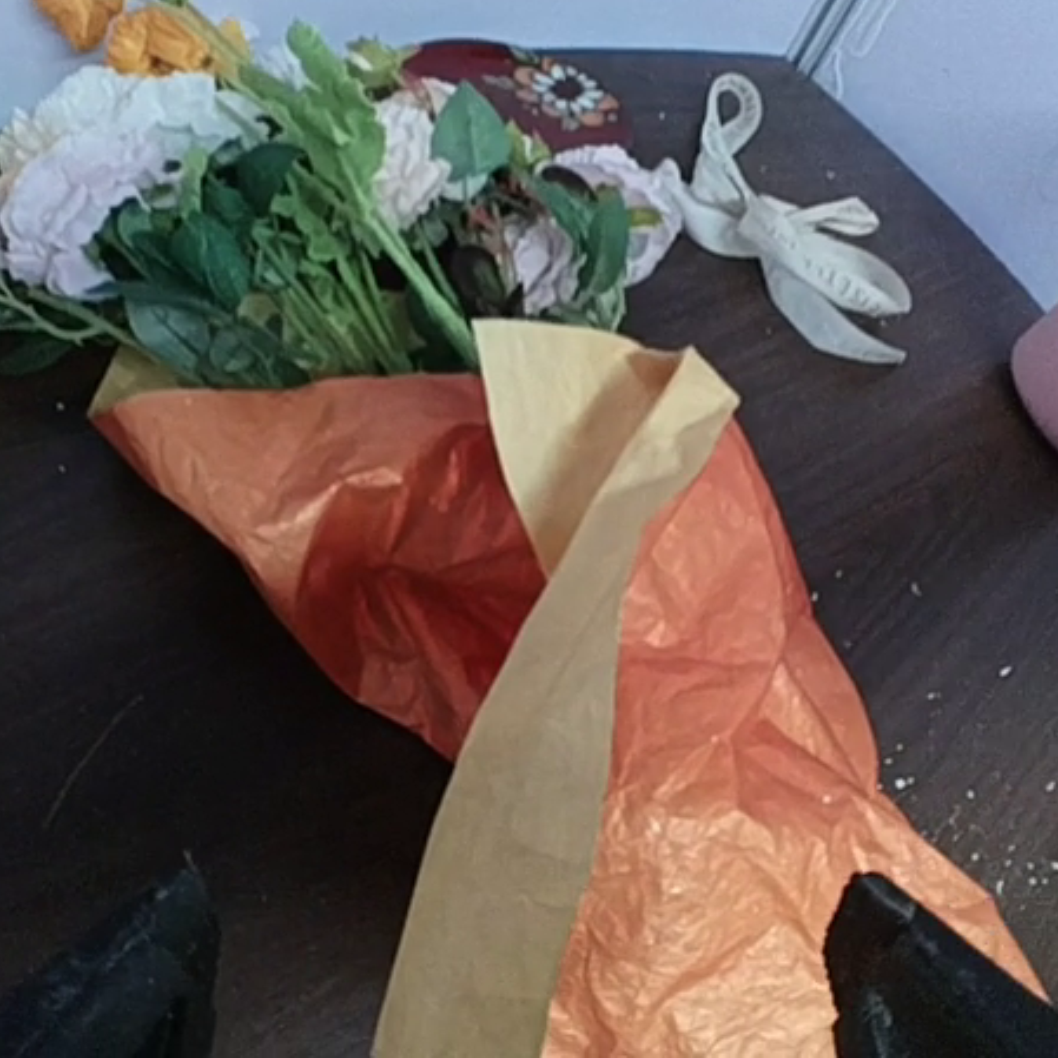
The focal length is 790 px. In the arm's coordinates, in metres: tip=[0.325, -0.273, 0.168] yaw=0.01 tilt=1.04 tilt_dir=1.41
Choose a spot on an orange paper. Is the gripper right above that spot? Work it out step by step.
Orange paper: at (356, 493)
Where the gripper would land: (453, 943)
Offset right in the picture ≈ -0.025 m
Offset up in the picture ≈ 0.121 m
Picture right, in the arm's axes = (cos(yaw), sin(yaw)) = (cos(0.01), sin(0.01)) = (1.000, 0.010)
Picture up, in the arm's axes = (-sin(yaw), cos(yaw)) = (-0.010, 1.000)
Move = offset right × picture right + offset up × picture up = -0.025 × (1.000, 0.010) + 0.121 × (-0.010, 1.000) = (-0.026, 0.121) m
New position = tip + move = (0.325, -0.273) + (-0.026, 0.121) = (0.299, -0.152) m
Length of the move = √((-0.026)² + 0.121²) = 0.124 m
Lined up (within 0.02 m)? 0.124 ≥ 0.02, so no
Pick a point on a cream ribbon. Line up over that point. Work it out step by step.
Cream ribbon: at (821, 279)
Where the gripper would land: (453, 943)
Offset right in the picture ≈ 0.208 m
Offset up in the picture ≈ 0.337 m
Picture right, in the arm's axes = (cos(yaw), sin(yaw)) = (cos(0.01), sin(0.01)) = (1.000, 0.010)
Picture up, in the arm's axes = (-sin(yaw), cos(yaw)) = (-0.010, 1.000)
Move = offset right × picture right + offset up × picture up = 0.208 × (1.000, 0.010) + 0.337 × (-0.010, 1.000) = (0.205, 0.339) m
New position = tip + move = (0.325, -0.273) + (0.205, 0.339) = (0.530, 0.066) m
Length of the move = √(0.205² + 0.339²) = 0.396 m
Lined up before moving (within 0.02 m)? 0.396 ≥ 0.02, so no
